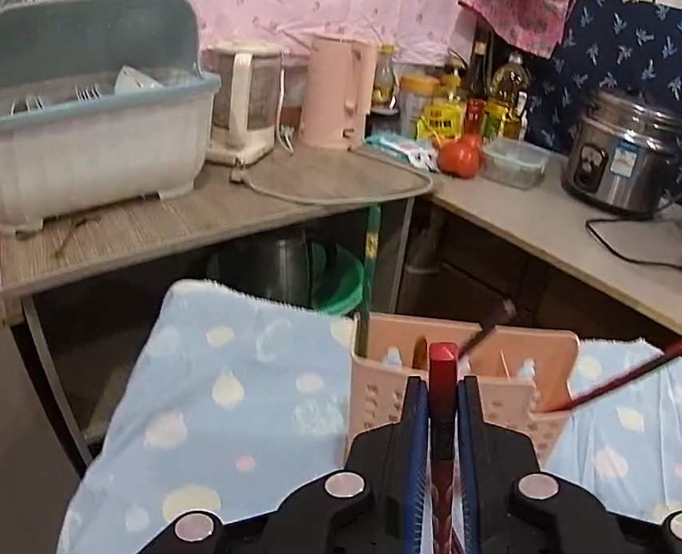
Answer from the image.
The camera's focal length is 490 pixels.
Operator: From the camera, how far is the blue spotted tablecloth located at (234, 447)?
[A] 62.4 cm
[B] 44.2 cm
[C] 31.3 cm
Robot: B
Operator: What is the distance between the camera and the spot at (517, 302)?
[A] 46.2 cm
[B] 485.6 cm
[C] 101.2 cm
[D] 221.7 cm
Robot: C
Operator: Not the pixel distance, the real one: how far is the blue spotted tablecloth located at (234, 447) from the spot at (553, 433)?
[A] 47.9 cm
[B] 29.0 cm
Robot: B
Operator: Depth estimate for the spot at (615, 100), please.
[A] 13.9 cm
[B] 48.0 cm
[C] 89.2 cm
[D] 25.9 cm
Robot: C
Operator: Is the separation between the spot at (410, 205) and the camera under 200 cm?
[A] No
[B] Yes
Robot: B
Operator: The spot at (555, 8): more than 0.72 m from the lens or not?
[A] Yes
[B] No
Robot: A
